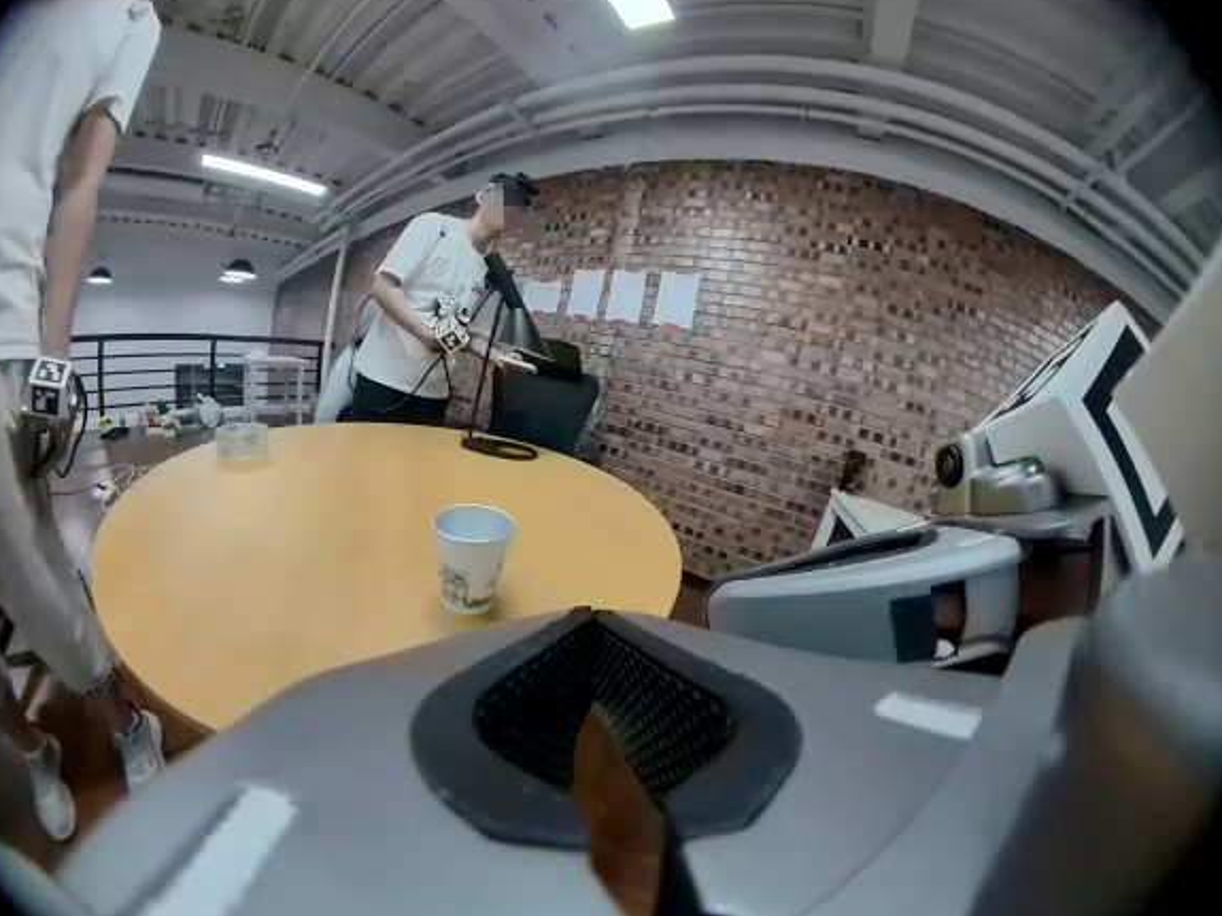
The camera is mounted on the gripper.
For a two-finger grasp, how wide is the cup? I need it in centimetres. Round it.
6 cm
Quick one: depth of the cup?
1. 46 cm
2. 26 cm
2. 26 cm
What size is the cup along its longest edge?
1. 6 cm
2. 20 cm
3. 11 cm
3. 11 cm
